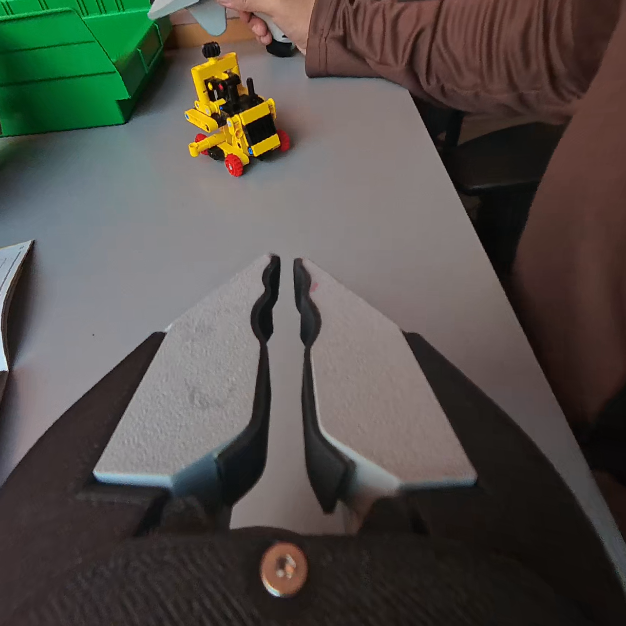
> Please tell me the depth of the grey table at x=135, y=212 as seen from the camera. Use centimetres. Leave out the unit.
28.9
> Please tell me the depth of the lego vehicle at x=234, y=116 as seen from the camera. Use centimetres. Leave out the unit.
27.6
> Please tell me the depth of the point at x=526, y=126 as seen from the camera. Use centimetres. Leave out the unit.
40.1
> Please tell me the depth of the point at x=13, y=192 as seen from the camera. Use centimetres. Leave out the unit.
31.7
> Please tell me the depth of the point at x=430, y=417 as seen from the camera. Use centimetres. Leave out the unit.
7.7
> Please tell me the depth of the point at x=582, y=292 as seen from the camera. Use centimetres. Leave out the unit.
19.2
> How far does the point at x=534, y=466 lie from the point of view of this shot? Use centimetres. Leave out the unit.
7.0
> I need the actual distance from the lego vehicle at x=234, y=116 to the grey table at x=135, y=212, not the on-screen one. Use centimetres. Leave out the unit.
10.4
